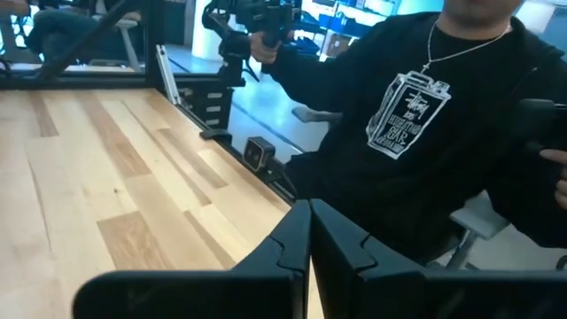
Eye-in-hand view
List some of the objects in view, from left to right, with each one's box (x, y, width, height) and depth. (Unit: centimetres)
- gray chair: [91, 14, 50, 58]; 189.5 cm
- black drawer unit: [180, 88, 54, 41]; 86.4 cm
- small black camera: [244, 136, 32, 36]; 46.6 cm

